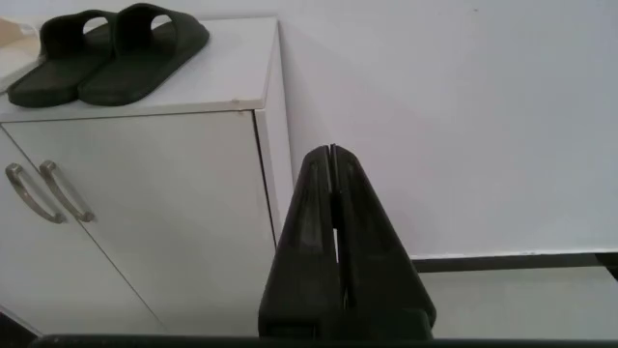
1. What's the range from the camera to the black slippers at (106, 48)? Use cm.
About 46.0cm.
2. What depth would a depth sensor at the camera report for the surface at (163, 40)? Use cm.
About 47.1cm.
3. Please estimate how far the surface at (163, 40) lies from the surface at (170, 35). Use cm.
About 1.6cm.
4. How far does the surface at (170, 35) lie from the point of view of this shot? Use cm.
About 48.1cm.
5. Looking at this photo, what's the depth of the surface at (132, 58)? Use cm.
About 43.4cm.
